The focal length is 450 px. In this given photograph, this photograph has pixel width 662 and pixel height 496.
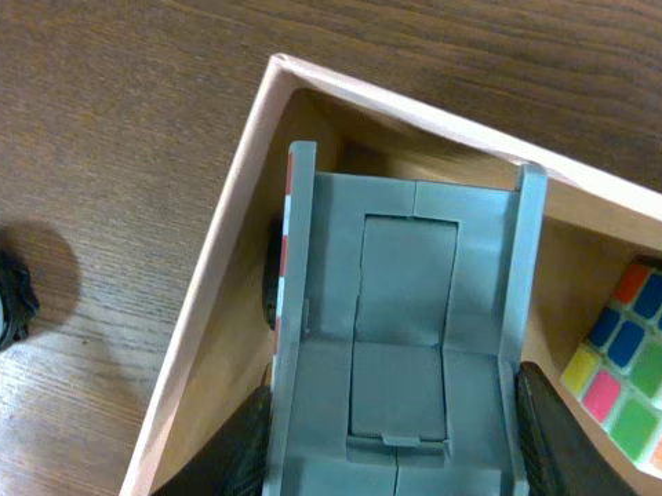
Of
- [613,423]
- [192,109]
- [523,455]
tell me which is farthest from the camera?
[192,109]

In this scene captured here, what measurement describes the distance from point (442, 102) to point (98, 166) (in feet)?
0.499

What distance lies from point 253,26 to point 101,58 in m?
0.069

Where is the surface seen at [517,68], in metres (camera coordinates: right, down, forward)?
(0.074, -0.071, 0.173)

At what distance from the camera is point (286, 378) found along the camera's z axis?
82 millimetres

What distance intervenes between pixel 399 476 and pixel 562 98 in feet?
0.522

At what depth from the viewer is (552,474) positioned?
6.1cm

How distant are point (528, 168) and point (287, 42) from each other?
0.449ft

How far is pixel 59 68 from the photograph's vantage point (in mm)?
201

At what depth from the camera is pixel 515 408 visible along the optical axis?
0.259 ft

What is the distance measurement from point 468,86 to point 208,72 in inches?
4.27

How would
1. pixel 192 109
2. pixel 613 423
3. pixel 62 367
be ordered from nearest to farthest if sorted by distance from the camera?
pixel 613 423 < pixel 192 109 < pixel 62 367

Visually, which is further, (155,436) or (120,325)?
(120,325)

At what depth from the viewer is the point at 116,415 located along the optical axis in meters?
0.216

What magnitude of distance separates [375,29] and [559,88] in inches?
3.02

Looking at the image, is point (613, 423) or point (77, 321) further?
point (77, 321)

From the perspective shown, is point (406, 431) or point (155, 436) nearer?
point (406, 431)

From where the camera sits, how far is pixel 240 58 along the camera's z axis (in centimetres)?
18.9

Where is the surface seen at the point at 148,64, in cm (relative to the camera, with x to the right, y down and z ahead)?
(-7.9, -7.9, 19.5)

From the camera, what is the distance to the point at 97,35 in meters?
0.197

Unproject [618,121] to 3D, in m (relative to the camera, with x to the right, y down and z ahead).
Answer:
(0.113, -0.050, 0.170)

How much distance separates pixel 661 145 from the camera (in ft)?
0.551

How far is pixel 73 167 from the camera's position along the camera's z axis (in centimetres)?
20.5
